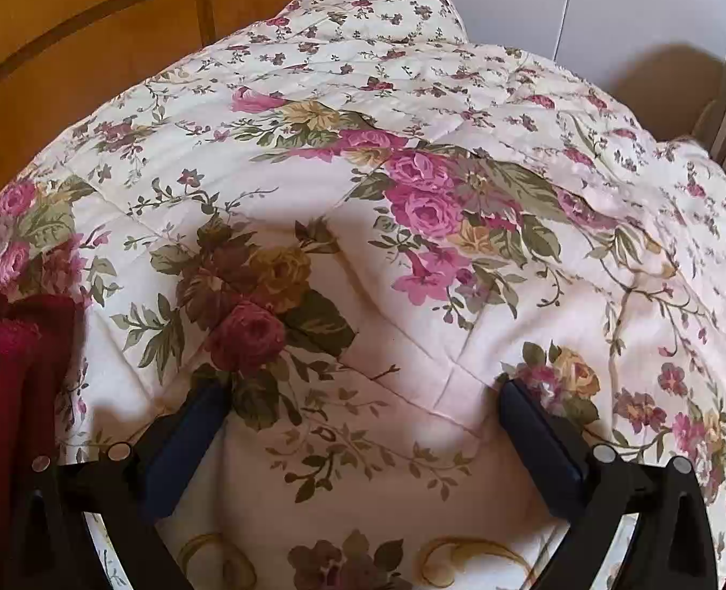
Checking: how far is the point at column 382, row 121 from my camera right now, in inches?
7.9 inches.
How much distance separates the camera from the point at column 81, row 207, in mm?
About 154 millimeters.
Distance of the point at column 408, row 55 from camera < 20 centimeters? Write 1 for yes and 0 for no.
0
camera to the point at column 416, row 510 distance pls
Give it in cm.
Approximately 7.6 centimeters.
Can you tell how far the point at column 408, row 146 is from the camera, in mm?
Depth: 178 millimeters.
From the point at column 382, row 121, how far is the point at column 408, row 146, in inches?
Estimated: 1.6 inches.
